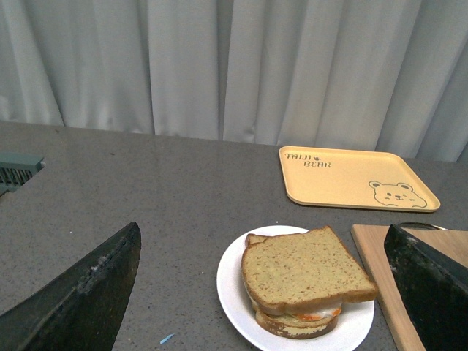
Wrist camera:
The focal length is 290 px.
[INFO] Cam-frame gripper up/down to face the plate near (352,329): Down.
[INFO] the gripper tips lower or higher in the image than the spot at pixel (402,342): Higher.
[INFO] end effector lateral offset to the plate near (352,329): 0.126 m to the right.
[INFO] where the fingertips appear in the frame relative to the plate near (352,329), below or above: Above.
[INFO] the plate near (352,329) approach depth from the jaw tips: 0.123 m.
